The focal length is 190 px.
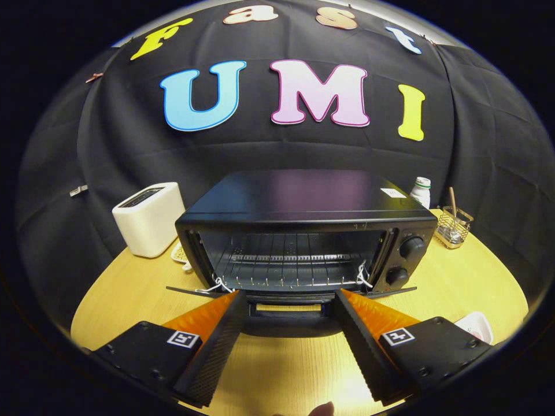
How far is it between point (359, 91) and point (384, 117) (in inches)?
5.87

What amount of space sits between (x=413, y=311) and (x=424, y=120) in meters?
0.830

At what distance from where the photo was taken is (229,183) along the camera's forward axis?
1.005 ft

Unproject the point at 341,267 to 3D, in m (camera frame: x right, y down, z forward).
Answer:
(0.110, 0.120, 0.302)

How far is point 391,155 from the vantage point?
2.046 ft

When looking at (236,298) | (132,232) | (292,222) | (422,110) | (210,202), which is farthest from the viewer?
(422,110)

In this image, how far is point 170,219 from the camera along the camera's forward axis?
1.493 feet

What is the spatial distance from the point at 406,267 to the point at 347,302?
16.8 cm

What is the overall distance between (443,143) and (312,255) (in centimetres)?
89.8

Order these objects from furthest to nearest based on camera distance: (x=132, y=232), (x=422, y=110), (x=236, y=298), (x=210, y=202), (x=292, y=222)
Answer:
(x=422, y=110) > (x=132, y=232) > (x=210, y=202) > (x=292, y=222) > (x=236, y=298)

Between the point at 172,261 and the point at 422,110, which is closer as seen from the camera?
the point at 172,261

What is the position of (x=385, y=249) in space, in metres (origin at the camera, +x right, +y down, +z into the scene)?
(0.131, 0.057, 0.198)

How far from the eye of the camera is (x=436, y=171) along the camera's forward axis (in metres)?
0.656

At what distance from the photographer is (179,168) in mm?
609

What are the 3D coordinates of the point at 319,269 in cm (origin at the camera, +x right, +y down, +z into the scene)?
(7.1, 12.2, 30.5)

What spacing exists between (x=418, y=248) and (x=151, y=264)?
0.524 m

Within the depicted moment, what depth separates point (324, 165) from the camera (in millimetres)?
638

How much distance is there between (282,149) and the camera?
608 mm

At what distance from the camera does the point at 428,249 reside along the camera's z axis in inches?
13.95

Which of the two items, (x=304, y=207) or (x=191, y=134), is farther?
(x=191, y=134)

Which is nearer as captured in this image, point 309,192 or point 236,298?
point 236,298

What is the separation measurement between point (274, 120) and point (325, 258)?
1.645 feet

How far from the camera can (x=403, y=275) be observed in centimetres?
20.5
